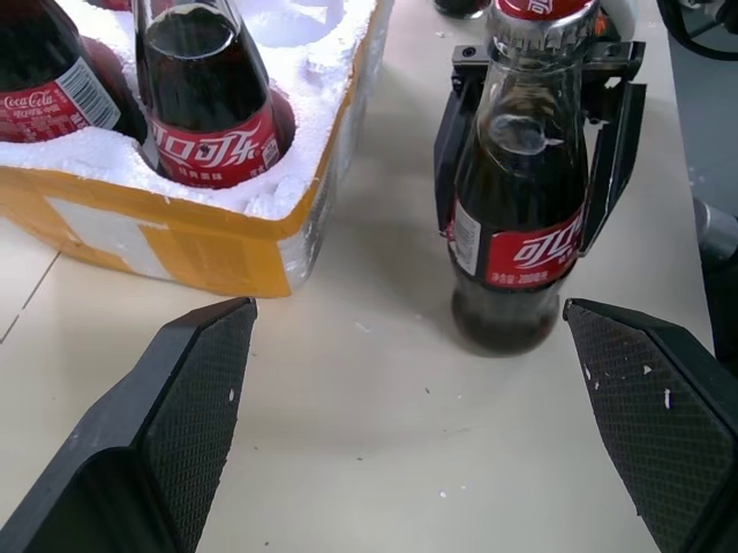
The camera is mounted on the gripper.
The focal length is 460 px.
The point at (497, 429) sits 232 millimeters from the camera.
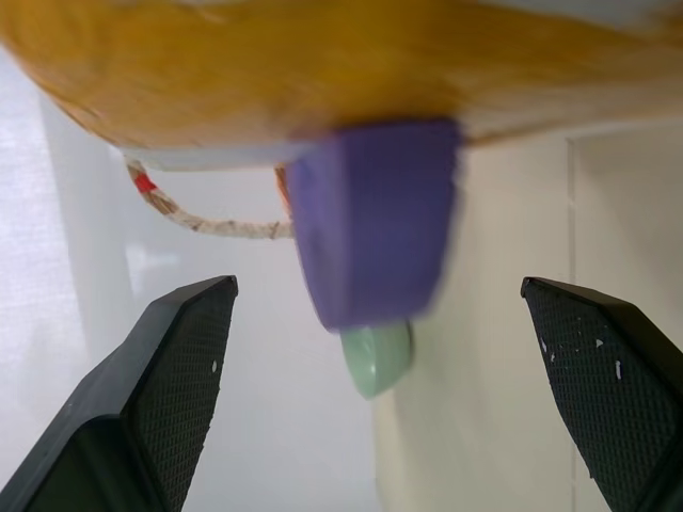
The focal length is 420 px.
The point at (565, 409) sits 86 millimeters from the camera.
